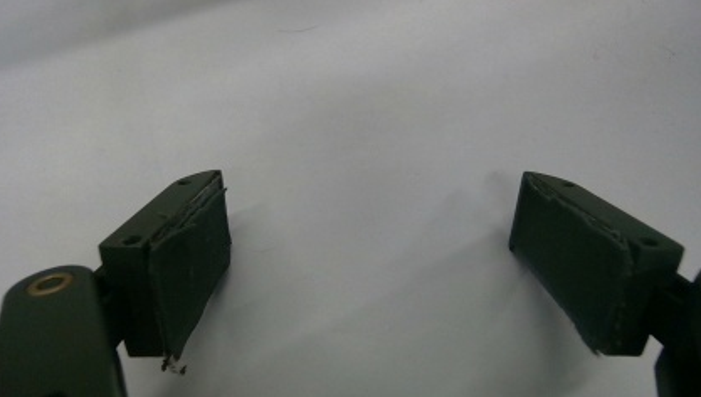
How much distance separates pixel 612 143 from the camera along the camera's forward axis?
0.405 ft

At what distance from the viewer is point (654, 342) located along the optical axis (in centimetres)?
8.8

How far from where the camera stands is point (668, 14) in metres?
0.152

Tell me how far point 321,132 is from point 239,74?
40mm

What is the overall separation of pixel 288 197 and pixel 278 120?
3.0 cm

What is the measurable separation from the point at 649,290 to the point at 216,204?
0.284 feet

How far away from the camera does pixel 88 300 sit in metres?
0.055

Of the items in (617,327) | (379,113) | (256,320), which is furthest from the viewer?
(379,113)

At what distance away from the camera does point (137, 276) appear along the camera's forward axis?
6.1 centimetres

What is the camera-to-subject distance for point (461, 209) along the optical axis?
0.111 metres

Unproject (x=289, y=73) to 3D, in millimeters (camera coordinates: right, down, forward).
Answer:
(-22, -46, 134)

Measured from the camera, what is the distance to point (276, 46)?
14.0 cm

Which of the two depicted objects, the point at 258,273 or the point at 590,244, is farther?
the point at 258,273

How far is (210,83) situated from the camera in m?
0.131

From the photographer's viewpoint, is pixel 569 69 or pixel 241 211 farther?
pixel 569 69

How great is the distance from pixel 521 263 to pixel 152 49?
149mm

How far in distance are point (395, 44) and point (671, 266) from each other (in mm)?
113

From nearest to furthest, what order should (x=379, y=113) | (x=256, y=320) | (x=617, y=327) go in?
(x=617, y=327)
(x=256, y=320)
(x=379, y=113)

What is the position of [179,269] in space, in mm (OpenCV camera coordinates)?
(-33, 14, 69)

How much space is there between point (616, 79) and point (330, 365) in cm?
14.3

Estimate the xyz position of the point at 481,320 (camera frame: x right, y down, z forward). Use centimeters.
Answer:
(3.5, 3.3, 9.7)

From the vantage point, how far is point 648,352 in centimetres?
8.7
